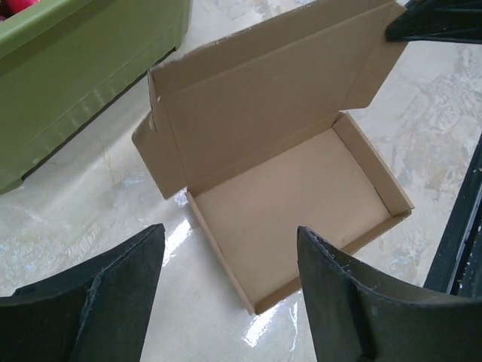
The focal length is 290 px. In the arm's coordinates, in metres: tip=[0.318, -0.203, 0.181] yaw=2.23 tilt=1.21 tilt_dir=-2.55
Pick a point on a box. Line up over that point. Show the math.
Box: pixel (246, 130)
Where the gripper would land: (206, 264)
Error right in the picture ~ 0.022 m
Error up in the picture ~ 0.104 m
Picture right, in the arm's axes = (cos(yaw), sin(yaw)) = (cos(2.23), sin(2.23)) = (-0.612, 0.790)
Picture up, in the arm's axes = (-sin(yaw), cos(yaw)) = (-0.790, -0.612)
Move = error right * picture right + error up * picture up = 0.022 * (-0.612, 0.790) + 0.104 * (-0.790, -0.612) = (-0.096, -0.046) m
New position = tip + move = (0.318, -0.203) + (-0.096, -0.046) = (0.222, -0.249) m
Distance to move = sqrt((-0.096)**2 + (-0.046)**2) = 0.106 m
Lined up to begin with (within 0.02 m)? 0.106 >= 0.02, so no
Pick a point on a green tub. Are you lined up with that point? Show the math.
Green tub: pixel (72, 53)
Where the gripper would land: (206, 264)
Error right in the picture ~ -0.117 m
Error up in the picture ~ 0.141 m
Picture right, in the arm's axes = (cos(yaw), sin(yaw)) = (cos(2.23), sin(2.23)) = (-0.612, 0.790)
Picture up, in the arm's axes = (-sin(yaw), cos(yaw)) = (-0.790, -0.612)
Move = error right * picture right + error up * picture up = -0.117 * (-0.612, 0.790) + 0.141 * (-0.790, -0.612) = (-0.040, -0.179) m
New position = tip + move = (0.318, -0.203) + (-0.040, -0.179) = (0.278, -0.382) m
Distance to move = sqrt((-0.040)**2 + (-0.179)**2) = 0.183 m
Lined up (within 0.02 m)? 0.183 >= 0.02, so no
